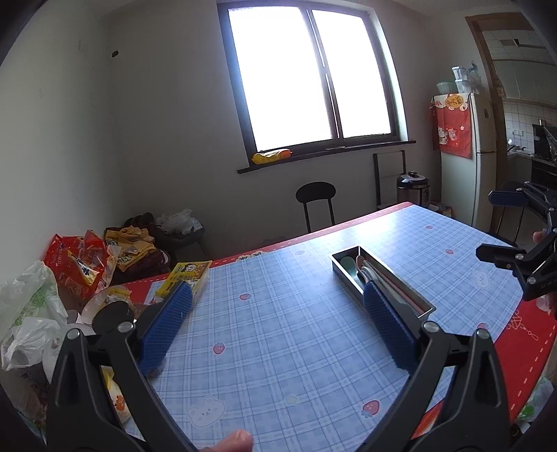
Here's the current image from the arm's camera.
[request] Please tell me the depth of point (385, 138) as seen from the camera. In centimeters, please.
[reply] Relative to the camera, point (385, 138) sits at a depth of 163.1 centimeters.
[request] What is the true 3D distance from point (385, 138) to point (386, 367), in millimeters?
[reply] The estimated distance from point (386, 367) to point (385, 138) is 1864 millimeters.
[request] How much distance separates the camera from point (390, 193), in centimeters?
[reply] Point (390, 193) is at a depth of 166.6 centimeters.
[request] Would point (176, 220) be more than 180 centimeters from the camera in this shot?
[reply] no
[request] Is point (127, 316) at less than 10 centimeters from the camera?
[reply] no
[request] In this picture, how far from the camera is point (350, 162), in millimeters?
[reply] In this image, the depth of point (350, 162) is roughly 1490 millimeters.
